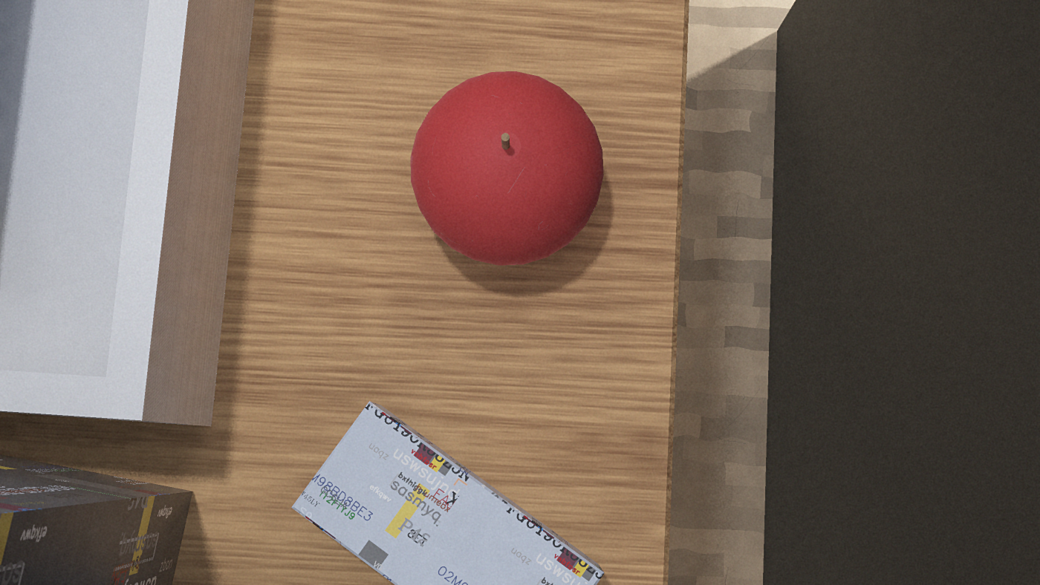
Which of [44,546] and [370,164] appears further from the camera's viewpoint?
[370,164]

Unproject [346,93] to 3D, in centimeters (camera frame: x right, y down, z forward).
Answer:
(-6.3, -7.3, 42.4)

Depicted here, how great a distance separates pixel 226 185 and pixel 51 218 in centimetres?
6.6

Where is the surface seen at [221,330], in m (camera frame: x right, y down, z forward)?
(-0.106, 0.014, 0.412)

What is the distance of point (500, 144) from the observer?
0.360 m

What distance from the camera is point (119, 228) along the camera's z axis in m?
0.414

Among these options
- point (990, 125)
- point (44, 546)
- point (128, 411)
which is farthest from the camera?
point (990, 125)

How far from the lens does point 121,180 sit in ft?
1.366

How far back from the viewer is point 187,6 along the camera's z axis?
0.350 meters

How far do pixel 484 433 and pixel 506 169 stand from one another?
0.327ft

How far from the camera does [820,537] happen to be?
3.295 feet

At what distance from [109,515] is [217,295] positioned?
0.101 metres

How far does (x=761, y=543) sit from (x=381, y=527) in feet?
3.065

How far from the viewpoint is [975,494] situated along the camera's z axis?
2.192 feet

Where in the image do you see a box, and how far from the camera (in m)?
(431, 514), 0.371 m

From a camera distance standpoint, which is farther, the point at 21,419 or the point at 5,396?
the point at 21,419

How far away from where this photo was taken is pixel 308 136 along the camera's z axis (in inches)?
16.59

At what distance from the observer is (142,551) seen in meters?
0.359
